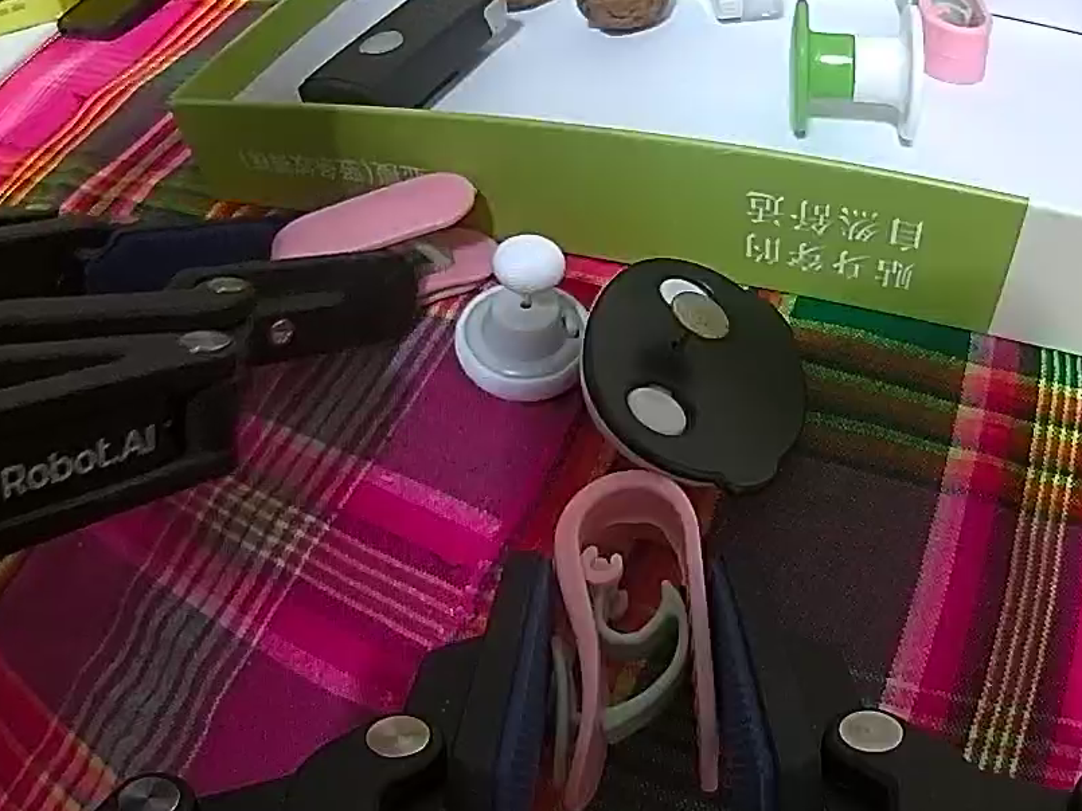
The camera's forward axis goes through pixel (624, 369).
Q1. Taking the camera as the origin, where is the pink clip? Express it as x, y, z in millimetres along x right, y down, z forward.
A1. (2, 19, 121)

Q2. What is the position of the white knob disc in millimetres, measured from the camera along the axes x right, y down, z forward?
A2. (-17, -7, 143)

Q3. How many millimetres is the black round lid from the camera along each axis? The axes are x right, y down, z forward; give signed x, y, z.
A3. (11, 0, 135)

